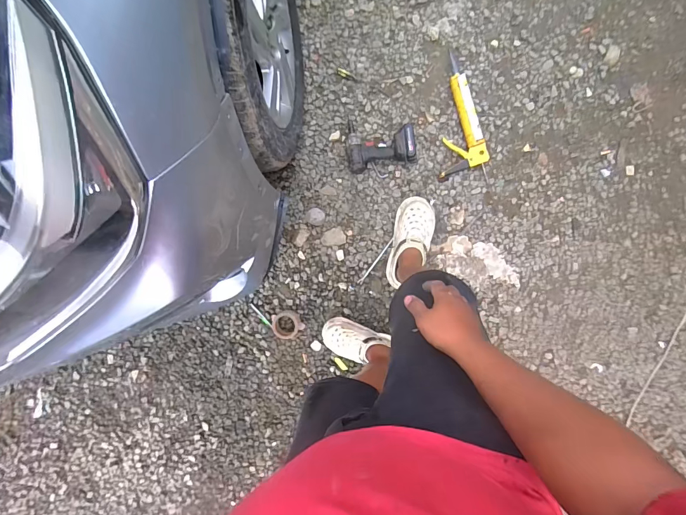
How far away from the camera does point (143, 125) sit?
49.9 centimetres

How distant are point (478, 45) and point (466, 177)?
1.366 ft

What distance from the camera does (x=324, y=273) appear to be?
131.2 cm

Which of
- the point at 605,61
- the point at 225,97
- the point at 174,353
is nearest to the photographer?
the point at 225,97

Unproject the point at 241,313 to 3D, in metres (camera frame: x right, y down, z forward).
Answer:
(-0.371, 0.204, 1.345)

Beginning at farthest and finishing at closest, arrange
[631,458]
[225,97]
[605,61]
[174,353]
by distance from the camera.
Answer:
[174,353], [605,61], [225,97], [631,458]

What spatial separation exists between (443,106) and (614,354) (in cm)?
100.8

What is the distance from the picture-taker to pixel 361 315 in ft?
4.314

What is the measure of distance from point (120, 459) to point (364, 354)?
1.046 m

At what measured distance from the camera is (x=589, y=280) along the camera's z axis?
1.232 m

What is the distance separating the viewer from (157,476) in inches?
55.96

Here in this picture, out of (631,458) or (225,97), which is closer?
(631,458)

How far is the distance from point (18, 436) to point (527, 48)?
7.664ft

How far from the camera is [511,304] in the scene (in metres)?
1.268

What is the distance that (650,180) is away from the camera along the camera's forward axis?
116.7 cm

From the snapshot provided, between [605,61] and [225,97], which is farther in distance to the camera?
[605,61]

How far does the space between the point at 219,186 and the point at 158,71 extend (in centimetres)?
21.4

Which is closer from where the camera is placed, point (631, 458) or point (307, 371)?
point (631, 458)

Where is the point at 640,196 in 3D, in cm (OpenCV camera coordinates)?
(94.9, -19.3, 117.7)

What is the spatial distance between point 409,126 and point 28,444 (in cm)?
187.3

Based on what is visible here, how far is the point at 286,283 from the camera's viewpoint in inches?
52.44

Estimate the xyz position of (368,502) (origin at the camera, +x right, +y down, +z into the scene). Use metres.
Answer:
(0.019, 0.185, 0.278)

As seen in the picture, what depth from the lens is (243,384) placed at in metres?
1.376
